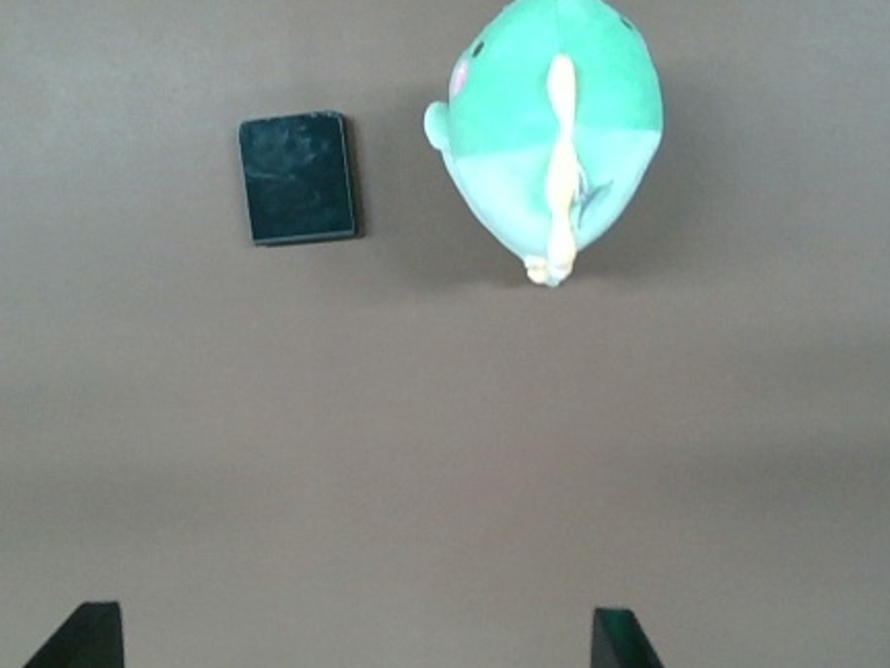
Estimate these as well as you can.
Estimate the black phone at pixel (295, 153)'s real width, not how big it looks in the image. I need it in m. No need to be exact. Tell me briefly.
About 0.07 m, judging by the image.
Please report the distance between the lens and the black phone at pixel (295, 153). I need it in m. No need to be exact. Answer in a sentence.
The depth is 0.53 m.
